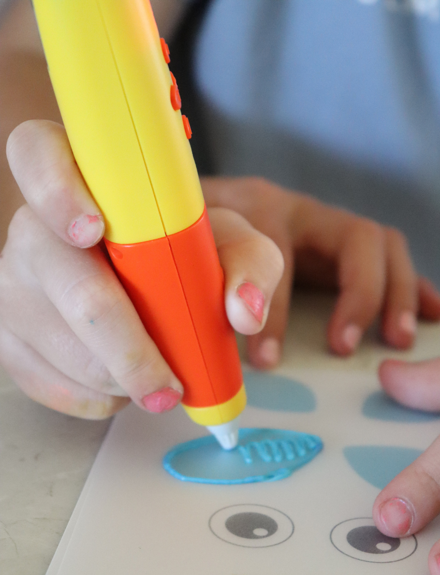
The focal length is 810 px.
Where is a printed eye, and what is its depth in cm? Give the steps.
Position in the image: (370, 542)
Opposite edges: (330, 533), (413, 552)
Size in pixels = √((413 - 330)² + (552 - 533)²) = 85 px
True size ≈ 1.9 cm
Depth = focal length × true size / size in pixels = 810 × 1.9 / 85 = 18.1 cm
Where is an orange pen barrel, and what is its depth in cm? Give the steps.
Position in the image: (187, 315)
Opposite edges: (157, 239), (226, 420)
Size in pixels = √((226 - 157)² + (420 - 239)²) = 194 px
True size ≈ 4.5 cm
Depth = focal length × true size / size in pixels = 810 × 4.5 / 194 = 18.8 cm
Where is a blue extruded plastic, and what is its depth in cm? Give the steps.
Position in the image: (244, 458)
Opposite edges: (164, 466), (321, 447)
Size in pixels = √((321 - 164)² + (466 - 447)²) = 158 px
True size ≈ 4.1 cm
Depth = focal length × true size / size in pixels = 810 × 4.1 / 158 = 21.0 cm
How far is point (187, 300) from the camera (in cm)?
18.5
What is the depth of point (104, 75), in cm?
16.2
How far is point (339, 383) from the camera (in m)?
0.247
